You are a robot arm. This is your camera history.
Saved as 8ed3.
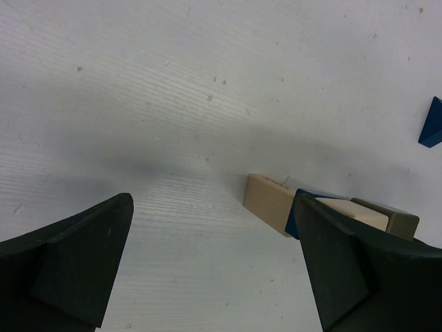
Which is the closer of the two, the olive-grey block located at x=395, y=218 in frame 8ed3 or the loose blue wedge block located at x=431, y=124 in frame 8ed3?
olive-grey block
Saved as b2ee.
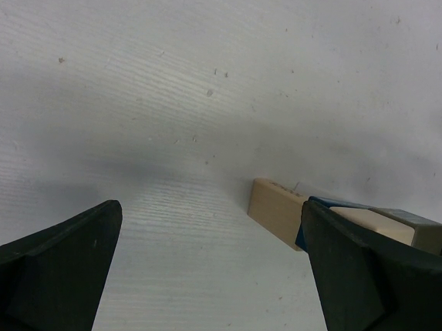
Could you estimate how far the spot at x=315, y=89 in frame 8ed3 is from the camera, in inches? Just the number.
9.6
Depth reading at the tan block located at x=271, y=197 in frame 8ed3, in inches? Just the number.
8.1
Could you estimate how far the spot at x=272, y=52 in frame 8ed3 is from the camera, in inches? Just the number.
8.5
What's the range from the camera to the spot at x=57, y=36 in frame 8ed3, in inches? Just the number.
6.3
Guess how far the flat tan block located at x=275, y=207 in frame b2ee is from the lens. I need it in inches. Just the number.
8.0
